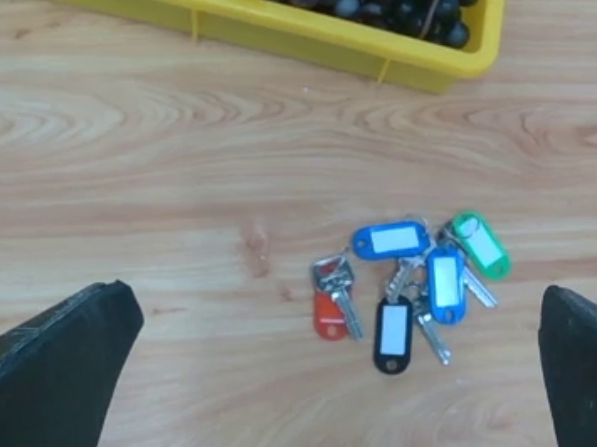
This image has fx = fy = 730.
At what distance from the camera does the spot at pixel 357,0 appear? Roughly is fine. Write numbers in words.
Forty-five centimetres
Estimate, in the real 3D scene, the distance from the spot at pixel 335,254 to the spot at pixel 69,214. Roughly is fine. Write numbers in words.
Sixteen centimetres
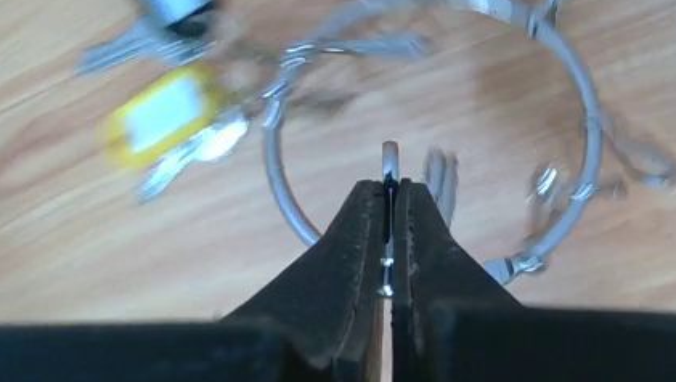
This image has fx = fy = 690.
At what distance from the camera does the spot at pixel 492,246 appear? Roughly is fine. Write numbers in words.
Twenty-one centimetres
Estimate, in the real 3D scene, the distance from the spot at pixel 492,246 to the spot at pixel 288,87. Roughly is fine. Write numbers in words.
Eight centimetres
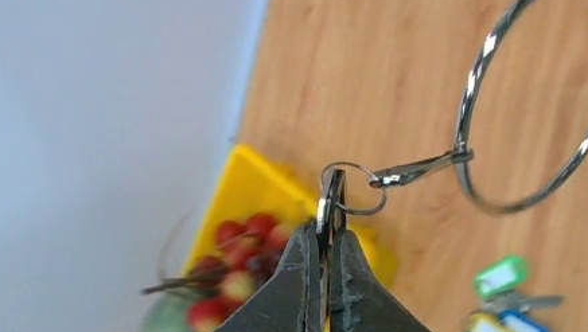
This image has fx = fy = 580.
At what distance from the camera does the spot at pixel 129,144 appear? Roughly is fine. Write numbers in words.
Seventy-two centimetres
Estimate, in the real 3D scene, the distance from the spot at pixel 189,112 to the spot at pixel 390,311. Roughly is fine. Write numbers in words.
Sixty-nine centimetres
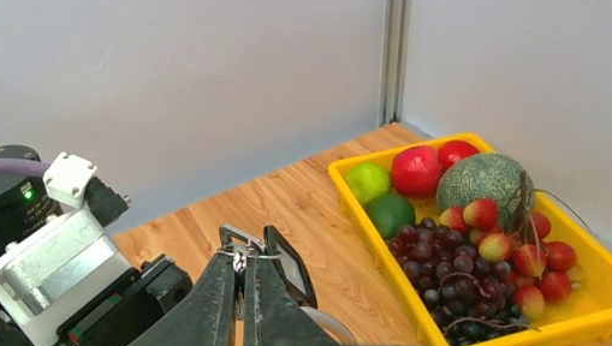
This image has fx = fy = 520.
At what distance from the camera does the spot at pixel 257,59 appear? Roughly is fine. Write numbers in words.
Eighty-five centimetres
Estimate, in the real 3D scene, the distance from the spot at pixel 477,232 to the spot at pixel 485,239. Roughly is fine. Write numbers in words.
Two centimetres
